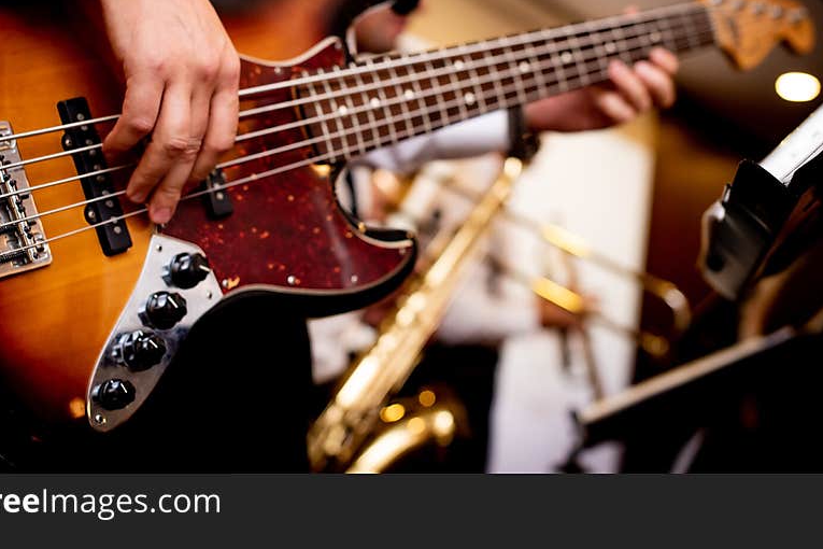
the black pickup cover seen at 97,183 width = 1.7cm
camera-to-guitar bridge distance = 50.7cm
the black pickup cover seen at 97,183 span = 9.3cm
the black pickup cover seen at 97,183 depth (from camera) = 53.8cm
